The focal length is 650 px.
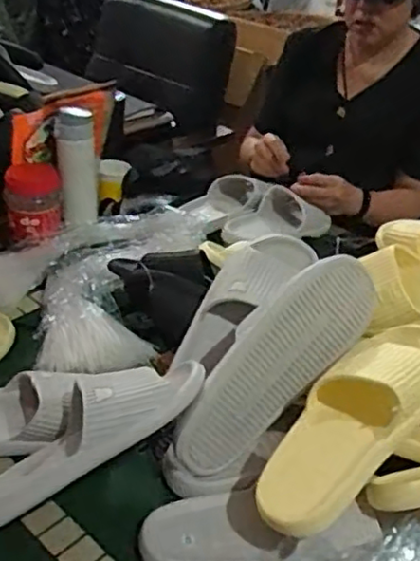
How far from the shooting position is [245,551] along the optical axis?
23.88 inches

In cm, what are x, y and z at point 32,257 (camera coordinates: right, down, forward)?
(-27.4, -3.5, 98.5)

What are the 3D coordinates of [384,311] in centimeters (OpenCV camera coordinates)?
(19.5, 3.5, 73.3)

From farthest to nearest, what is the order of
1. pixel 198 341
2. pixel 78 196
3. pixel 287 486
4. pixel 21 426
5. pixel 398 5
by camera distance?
pixel 398 5 > pixel 78 196 > pixel 198 341 > pixel 21 426 > pixel 287 486

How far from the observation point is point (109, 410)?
621mm

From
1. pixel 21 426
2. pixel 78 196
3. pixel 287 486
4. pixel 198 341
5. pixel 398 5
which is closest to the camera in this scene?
pixel 287 486

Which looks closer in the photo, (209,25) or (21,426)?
(21,426)

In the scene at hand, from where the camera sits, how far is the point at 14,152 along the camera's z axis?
101.2cm

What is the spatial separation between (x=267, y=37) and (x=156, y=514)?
6.527 ft

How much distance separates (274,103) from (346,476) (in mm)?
1009

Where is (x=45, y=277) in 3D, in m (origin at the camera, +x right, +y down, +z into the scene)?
(-0.248, -0.004, 0.964)

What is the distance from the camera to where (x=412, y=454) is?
658mm

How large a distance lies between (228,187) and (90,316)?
1.518ft

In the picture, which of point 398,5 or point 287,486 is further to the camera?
point 398,5

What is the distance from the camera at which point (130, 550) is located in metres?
0.60

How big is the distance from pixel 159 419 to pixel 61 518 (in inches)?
5.76

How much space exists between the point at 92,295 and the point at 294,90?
0.75 meters

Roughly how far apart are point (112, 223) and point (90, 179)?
82 millimetres

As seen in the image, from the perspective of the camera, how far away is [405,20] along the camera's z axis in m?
1.23

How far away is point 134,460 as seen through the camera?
0.72m

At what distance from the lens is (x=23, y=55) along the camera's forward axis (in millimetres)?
1421

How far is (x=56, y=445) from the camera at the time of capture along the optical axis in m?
0.67

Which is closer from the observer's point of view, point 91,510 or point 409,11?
point 91,510
